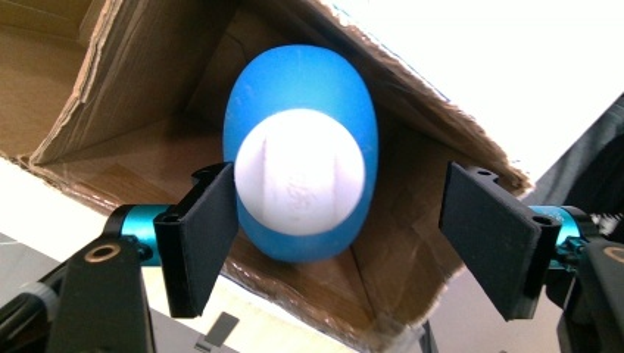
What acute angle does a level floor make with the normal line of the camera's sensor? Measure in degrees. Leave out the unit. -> 72
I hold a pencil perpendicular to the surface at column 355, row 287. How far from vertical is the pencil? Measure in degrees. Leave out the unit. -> 90
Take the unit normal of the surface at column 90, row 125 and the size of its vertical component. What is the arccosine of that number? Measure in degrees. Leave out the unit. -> 87
